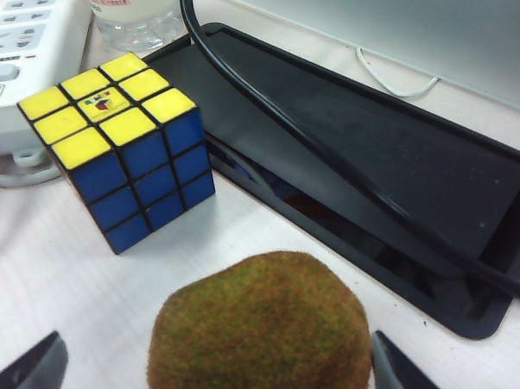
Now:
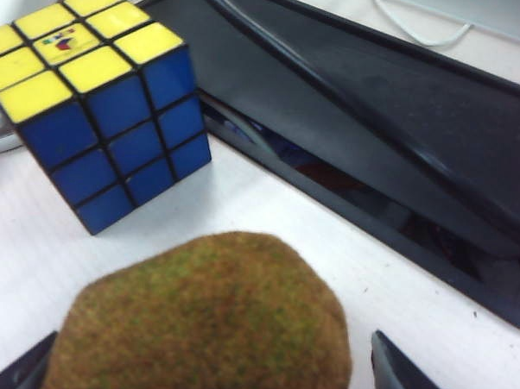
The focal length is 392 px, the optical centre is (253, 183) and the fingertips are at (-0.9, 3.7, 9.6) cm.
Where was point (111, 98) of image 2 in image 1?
[140, 149]
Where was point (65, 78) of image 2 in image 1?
[104, 133]
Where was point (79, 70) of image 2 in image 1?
[115, 127]
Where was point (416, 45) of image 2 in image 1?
[391, 96]
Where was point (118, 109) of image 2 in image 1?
[144, 156]
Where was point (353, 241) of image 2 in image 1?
[330, 261]
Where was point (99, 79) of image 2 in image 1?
[131, 135]
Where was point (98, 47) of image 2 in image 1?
[129, 107]
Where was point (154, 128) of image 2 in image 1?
[170, 169]
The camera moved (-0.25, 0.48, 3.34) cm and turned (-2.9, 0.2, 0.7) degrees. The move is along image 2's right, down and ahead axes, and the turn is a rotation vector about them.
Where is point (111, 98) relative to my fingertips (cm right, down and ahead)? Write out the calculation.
Match in image 1: (140, 149)
Lens distortion: small
Without the rotation = (140, 149) rotated by (2.9, -0.2, -0.7) degrees = (137, 130)
Disparity in y = 130 - 98 = 32 px
Pixels from centre = 130 - 183 = -53 px
Depth = (focal length * move down - pixels from centre * move ahead) / disparity = (392 * 0.48 - (-53) * 3.34) / 32 = (188.16 - (-177.02)) / 32 = 365.18 / 32 = 11.4 cm
Right of the camera = (x - centre x) * depth / focal length = (111 - 253) * 11.4 / 392 = -4.1 cm
Down from the camera = (y - centre y) * depth / focal length = (98 - 183) * 11.4 / 392 = -2.5 cm
From the fingertips = (right, down, depth) - fingertips = (-4.1, -2.5, 11.4) - (-0.9, 3.7, 9.6) = (-3.2, -6.2, 1.8) cm
Is that point where the fingertips would close? no
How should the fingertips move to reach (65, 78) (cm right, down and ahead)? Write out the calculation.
Match in image 1: (104, 133)
Lens distortion: small
Without the rotation = (104, 133) rotated by (2.9, -0.2, -0.7) degrees = (101, 114)
Disparity in x = 101 - 65 = 36 px
Pixels from centre = 101 - 253 = -152 px
Depth = (focal length * move right - pixels from centre * move ahead) / disparity = (392 * (-0.25) - (-152) * 3.34) / 36 = (-98 - (-507.68)) / 36 = 409.68 / 36 = 11.4 cm
Right of the camera = (x - centre x) * depth / focal length = (65 - 253) * 11.4 / 392 = -5.5 cm
Down from the camera = (y - centre y) * depth / focal length = (78 - 183) * 11.4 / 392 = -3.1 cm
From the fingertips = (right, down, depth) - fingertips = (-5.5, -3.1, 11.4) - (-0.9, 3.7, 9.6) = (-4.6, -6.8, 1.8) cm
Is that point where the fingertips would close? no
